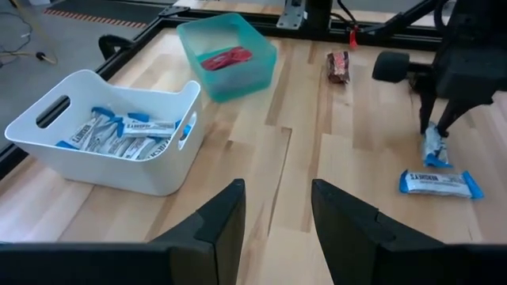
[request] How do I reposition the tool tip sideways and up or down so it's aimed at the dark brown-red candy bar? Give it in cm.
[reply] right: 14 cm, then up: 4 cm
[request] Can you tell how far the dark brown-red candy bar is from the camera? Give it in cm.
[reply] around 46 cm
